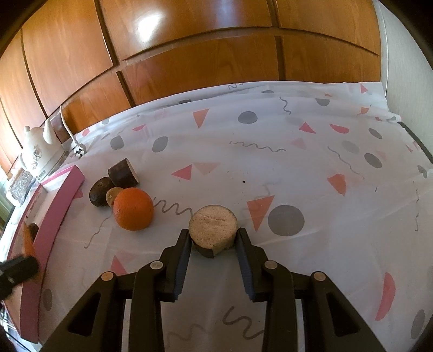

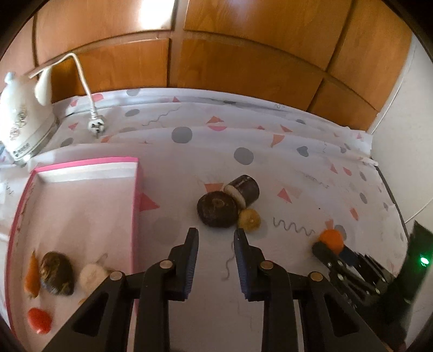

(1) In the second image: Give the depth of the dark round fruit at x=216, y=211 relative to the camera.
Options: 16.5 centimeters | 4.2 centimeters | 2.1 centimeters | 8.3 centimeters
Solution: 16.5 centimeters
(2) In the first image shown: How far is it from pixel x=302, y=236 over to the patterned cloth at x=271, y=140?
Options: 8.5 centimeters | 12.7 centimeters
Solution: 12.7 centimeters
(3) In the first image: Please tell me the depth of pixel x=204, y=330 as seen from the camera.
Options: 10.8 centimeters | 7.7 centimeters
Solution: 7.7 centimeters
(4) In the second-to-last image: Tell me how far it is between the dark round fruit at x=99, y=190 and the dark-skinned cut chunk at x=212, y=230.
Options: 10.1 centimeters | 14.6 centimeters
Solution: 14.6 centimeters
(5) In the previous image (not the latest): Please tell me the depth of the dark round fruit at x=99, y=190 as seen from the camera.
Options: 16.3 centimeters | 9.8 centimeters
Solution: 16.3 centimeters
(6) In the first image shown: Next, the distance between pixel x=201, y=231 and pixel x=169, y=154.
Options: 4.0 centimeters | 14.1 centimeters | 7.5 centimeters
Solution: 14.1 centimeters
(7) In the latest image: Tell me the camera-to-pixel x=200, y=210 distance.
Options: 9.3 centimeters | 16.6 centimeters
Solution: 16.6 centimeters
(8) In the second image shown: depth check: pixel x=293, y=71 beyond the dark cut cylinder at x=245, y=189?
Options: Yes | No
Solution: Yes
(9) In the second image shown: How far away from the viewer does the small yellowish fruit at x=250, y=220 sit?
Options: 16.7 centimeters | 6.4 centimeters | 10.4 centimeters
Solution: 16.7 centimeters
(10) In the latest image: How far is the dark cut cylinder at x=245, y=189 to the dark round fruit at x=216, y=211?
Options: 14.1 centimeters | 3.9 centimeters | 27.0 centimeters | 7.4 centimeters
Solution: 3.9 centimeters
